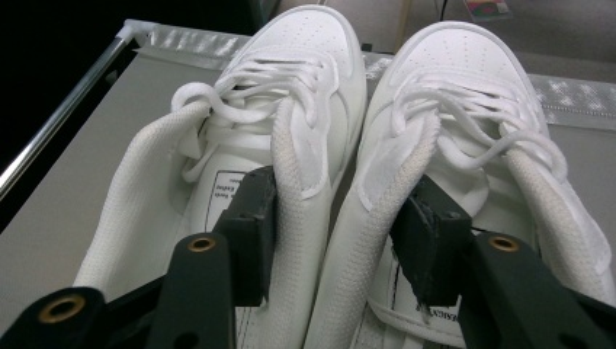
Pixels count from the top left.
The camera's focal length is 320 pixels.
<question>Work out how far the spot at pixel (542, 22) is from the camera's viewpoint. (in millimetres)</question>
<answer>1432 millimetres</answer>
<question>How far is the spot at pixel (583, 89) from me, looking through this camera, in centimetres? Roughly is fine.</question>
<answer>23 centimetres</answer>
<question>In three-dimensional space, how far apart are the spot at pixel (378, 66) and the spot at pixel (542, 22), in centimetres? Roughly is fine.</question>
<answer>167 centimetres</answer>
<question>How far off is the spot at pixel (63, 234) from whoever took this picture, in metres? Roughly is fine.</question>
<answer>0.21 metres</answer>
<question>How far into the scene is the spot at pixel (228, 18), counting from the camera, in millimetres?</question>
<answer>1077 millimetres</answer>
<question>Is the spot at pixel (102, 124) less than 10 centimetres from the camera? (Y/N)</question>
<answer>N</answer>
